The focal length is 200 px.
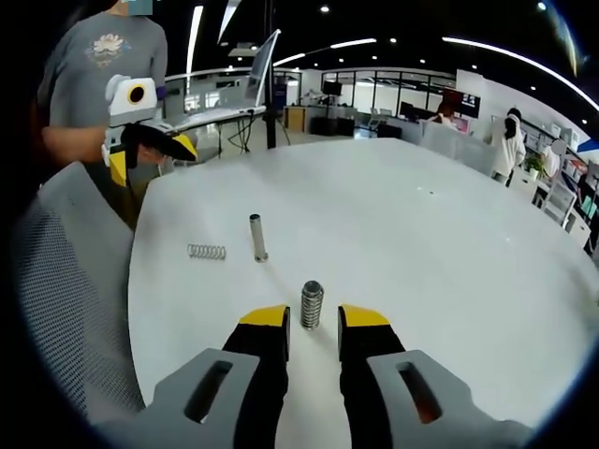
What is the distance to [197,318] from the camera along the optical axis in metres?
0.149

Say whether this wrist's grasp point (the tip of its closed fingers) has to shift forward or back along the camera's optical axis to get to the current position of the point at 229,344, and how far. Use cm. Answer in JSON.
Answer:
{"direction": "back", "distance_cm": 6.3}

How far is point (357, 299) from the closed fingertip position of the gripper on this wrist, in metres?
0.071

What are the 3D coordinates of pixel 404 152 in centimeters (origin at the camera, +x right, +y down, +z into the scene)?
(40.4, -28.0, 72.6)

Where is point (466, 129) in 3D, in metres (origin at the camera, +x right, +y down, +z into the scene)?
(2.400, -1.369, 2.041)

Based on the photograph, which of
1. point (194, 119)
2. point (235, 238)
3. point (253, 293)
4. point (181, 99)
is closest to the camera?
point (253, 293)

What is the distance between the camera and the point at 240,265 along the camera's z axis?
0.211m

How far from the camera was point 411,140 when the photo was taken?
3633 mm

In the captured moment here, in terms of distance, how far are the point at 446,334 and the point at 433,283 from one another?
0.222 ft

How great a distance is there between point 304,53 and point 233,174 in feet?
18.646

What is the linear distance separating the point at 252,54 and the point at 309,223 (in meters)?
5.899

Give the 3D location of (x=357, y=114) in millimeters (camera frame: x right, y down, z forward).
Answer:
(1299, -2751, 4546)

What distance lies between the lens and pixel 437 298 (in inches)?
6.71

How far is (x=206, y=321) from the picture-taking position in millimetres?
148

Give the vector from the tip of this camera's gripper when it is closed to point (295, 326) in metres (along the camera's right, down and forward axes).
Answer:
(-0.015, 0.031, 0.028)

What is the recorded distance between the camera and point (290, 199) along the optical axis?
34.1 cm

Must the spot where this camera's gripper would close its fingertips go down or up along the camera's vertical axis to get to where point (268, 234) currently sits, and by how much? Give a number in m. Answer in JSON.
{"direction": "up", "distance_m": 0.042}

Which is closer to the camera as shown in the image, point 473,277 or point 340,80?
point 473,277

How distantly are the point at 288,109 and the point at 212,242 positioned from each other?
16.540 feet

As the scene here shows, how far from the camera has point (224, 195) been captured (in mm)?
354

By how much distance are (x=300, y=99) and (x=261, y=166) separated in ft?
16.052

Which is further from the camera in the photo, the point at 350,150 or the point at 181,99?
the point at 181,99

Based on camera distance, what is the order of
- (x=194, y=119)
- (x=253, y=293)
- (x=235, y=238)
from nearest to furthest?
(x=253, y=293), (x=235, y=238), (x=194, y=119)

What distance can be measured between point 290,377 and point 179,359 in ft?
0.318

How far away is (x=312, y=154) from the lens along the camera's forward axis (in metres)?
0.594

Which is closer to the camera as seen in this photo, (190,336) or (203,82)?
(190,336)

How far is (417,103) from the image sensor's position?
3995 millimetres
